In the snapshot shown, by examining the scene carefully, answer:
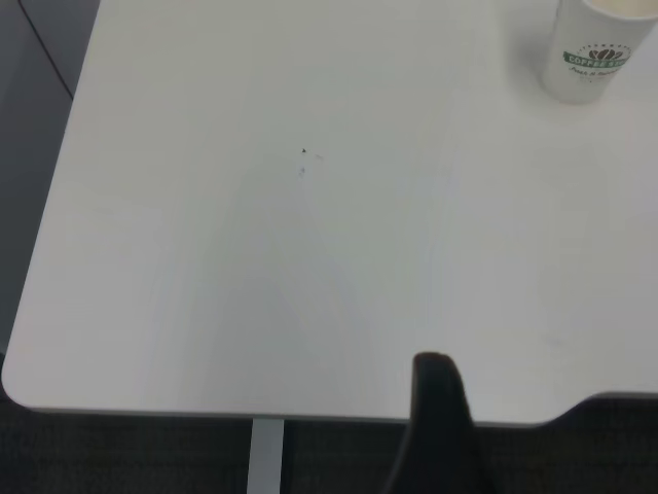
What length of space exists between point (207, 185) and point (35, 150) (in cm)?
48.8

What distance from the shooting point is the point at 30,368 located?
1.559 ft

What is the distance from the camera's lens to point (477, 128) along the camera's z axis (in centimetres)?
57.5

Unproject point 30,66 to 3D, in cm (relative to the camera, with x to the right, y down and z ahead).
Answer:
(-42.3, -26.1, 88.0)

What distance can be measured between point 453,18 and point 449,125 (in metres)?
0.133

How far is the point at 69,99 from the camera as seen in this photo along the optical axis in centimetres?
100.0

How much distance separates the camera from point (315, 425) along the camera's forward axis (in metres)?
1.224

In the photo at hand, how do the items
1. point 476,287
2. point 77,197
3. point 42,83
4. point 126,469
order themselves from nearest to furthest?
point 476,287 → point 77,197 → point 42,83 → point 126,469

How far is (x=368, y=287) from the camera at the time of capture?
0.504 metres

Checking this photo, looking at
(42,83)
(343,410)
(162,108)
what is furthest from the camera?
(42,83)

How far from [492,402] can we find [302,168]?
0.252m

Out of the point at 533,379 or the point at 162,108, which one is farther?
the point at 162,108

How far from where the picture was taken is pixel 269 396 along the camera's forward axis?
18.36 inches

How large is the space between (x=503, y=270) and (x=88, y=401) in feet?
1.094

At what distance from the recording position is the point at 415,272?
1.676 feet

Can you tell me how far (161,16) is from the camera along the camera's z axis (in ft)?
2.080

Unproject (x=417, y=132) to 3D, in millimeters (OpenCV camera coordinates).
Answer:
(74, -111, 573)

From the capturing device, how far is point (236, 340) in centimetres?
48.5

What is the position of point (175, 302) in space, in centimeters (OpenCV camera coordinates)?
(-12.7, 3.8, 49.8)

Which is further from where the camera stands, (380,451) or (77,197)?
(380,451)

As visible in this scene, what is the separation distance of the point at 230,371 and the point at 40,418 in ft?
3.097

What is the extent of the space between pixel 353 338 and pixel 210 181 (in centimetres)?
18.8

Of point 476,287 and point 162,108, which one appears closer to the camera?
point 476,287
